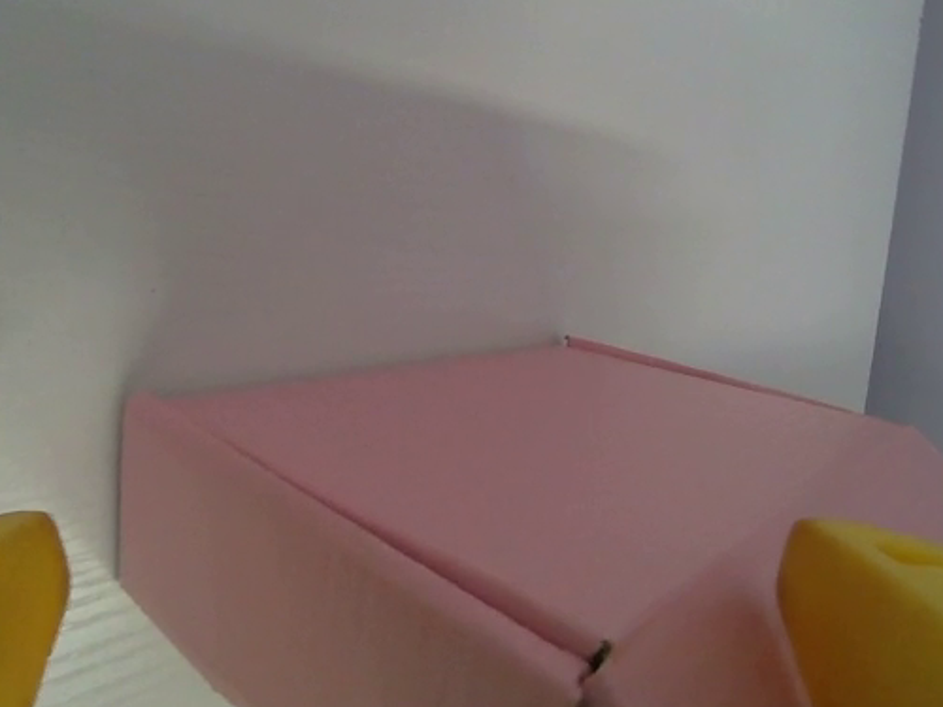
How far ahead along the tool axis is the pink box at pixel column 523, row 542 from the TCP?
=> 0.6 cm
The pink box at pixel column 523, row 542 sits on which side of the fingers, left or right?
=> right
